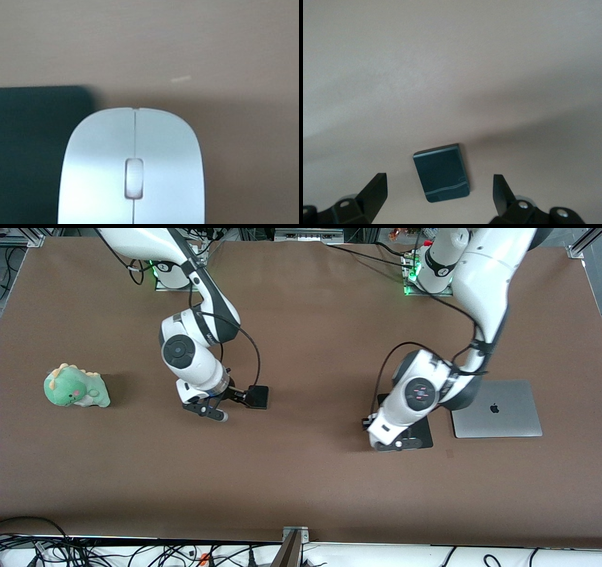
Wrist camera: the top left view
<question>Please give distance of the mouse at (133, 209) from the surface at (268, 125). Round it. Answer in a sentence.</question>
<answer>The vector from the mouse at (133, 209) to the surface at (268, 125) has a length of 13 centimetres.</answer>
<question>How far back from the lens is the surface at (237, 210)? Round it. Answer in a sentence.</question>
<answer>The camera sees the surface at (237, 210) at a depth of 25 centimetres.</answer>
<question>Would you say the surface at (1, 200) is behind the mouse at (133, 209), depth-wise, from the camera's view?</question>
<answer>yes</answer>
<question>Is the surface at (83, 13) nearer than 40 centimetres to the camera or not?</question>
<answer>yes</answer>
